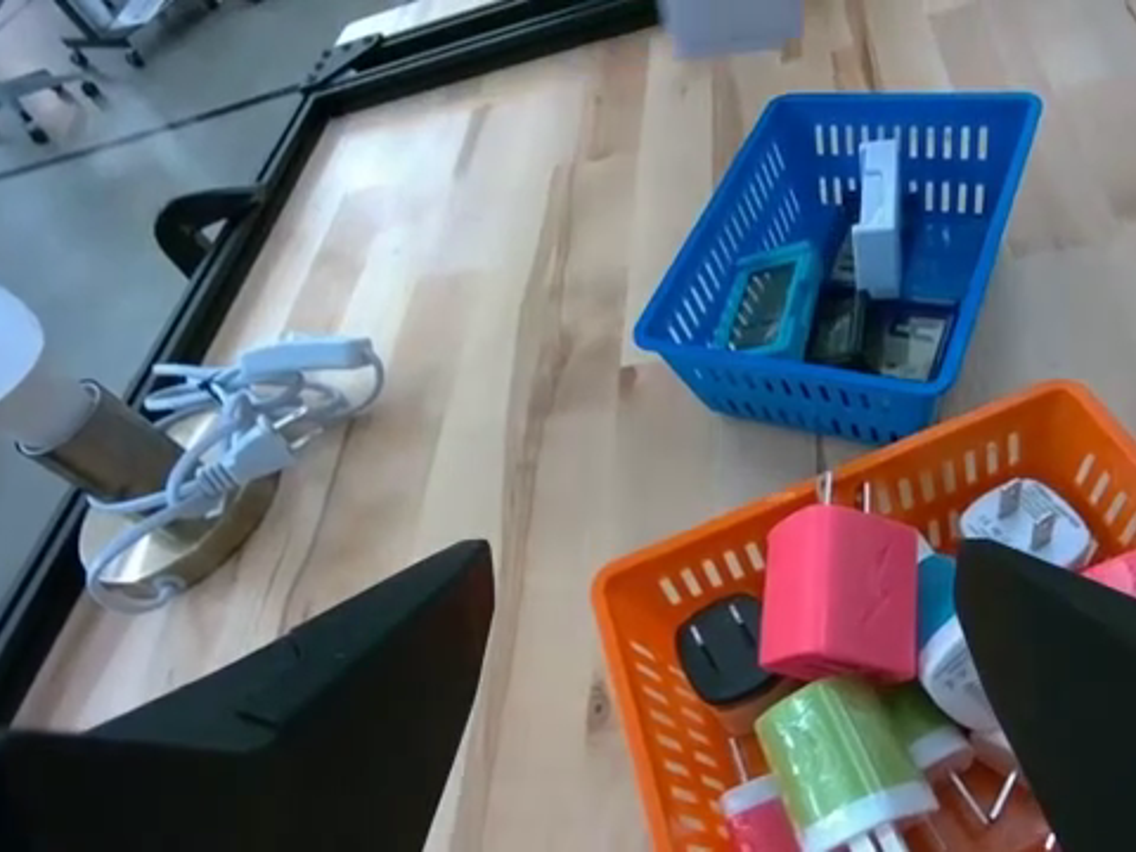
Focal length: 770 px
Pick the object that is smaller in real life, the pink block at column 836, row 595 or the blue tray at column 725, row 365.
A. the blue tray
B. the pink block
B
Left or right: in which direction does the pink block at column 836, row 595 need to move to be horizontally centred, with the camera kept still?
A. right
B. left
B
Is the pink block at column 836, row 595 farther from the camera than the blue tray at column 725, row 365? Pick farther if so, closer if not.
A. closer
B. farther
A
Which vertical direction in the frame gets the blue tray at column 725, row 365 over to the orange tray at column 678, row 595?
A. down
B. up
A
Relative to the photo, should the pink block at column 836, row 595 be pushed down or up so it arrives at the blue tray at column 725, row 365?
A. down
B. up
B
